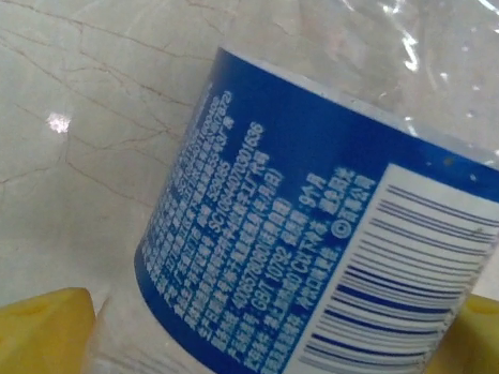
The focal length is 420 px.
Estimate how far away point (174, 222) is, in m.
0.07
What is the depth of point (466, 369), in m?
0.07
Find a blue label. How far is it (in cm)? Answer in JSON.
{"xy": [318, 240], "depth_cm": 5.5}
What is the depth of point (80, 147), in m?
0.10
